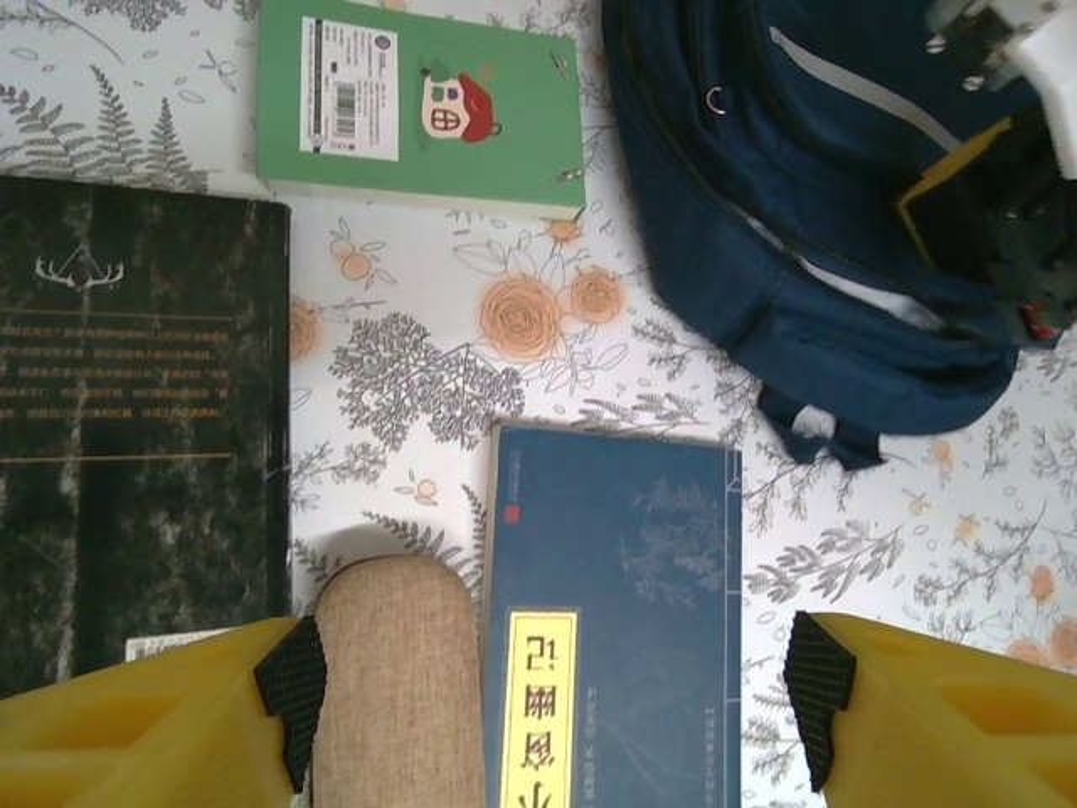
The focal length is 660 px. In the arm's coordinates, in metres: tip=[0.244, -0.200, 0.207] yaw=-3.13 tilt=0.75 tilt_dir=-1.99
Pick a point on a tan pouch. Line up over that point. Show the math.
Tan pouch: pixel (379, 675)
Going straight down, the gripper lands at: (397, 586)
Error right in the image: about -0.005 m
Error up in the image: about -0.031 m
Image right, in the arm's axes = (cos(yaw), sin(yaw)) = (cos(-3.13), sin(-3.13)) = (-1.000, -0.012)
Image up, in the arm's axes = (-sin(yaw), cos(yaw)) = (0.012, -1.000)
Move = error right * image right + error up * image up = -0.005 * (-1.000, -0.012) + (-0.031) * (0.012, -1.000) = (0.005, 0.031) m
Target = tip + move = (0.244, -0.200) + (0.005, 0.031) = (0.249, -0.169) m
Length of the move = sqrt(0.005^2 + 0.031^2) = 0.031 m
Lined up before moving (within 0.02 m)? 0.031 >= 0.02, so no
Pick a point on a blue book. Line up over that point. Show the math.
Blue book: pixel (615, 574)
Going straight down, the gripper lands at: (397, 586)
Error right in the image: about 0.098 m
Error up in the image: about 0.002 m
Image right, in the arm's axes = (cos(yaw), sin(yaw)) = (cos(-3.13), sin(-3.13)) = (-1.000, -0.012)
Image up, in the arm's axes = (-sin(yaw), cos(yaw)) = (0.012, -1.000)
Move = error right * image right + error up * image up = 0.098 * (-1.000, -0.012) + 0.002 * (0.012, -1.000) = (-0.098, -0.003) m
Target = tip + move = (0.244, -0.200) + (-0.098, -0.003) = (0.146, -0.203) m
Length of the move = sqrt((-0.098)^2 + (-0.003)^2) = 0.098 m
Lined up before moving (within 0.02 m)? 0.098 >= 0.02, so no
